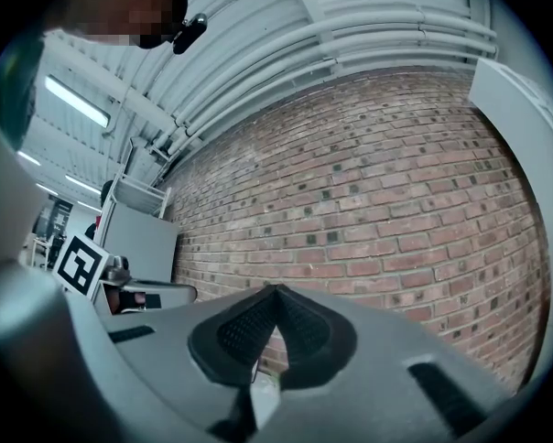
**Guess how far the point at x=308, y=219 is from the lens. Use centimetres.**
55.1

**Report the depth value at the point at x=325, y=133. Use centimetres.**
62.9

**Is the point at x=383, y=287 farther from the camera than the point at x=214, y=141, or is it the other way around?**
point at x=214, y=141

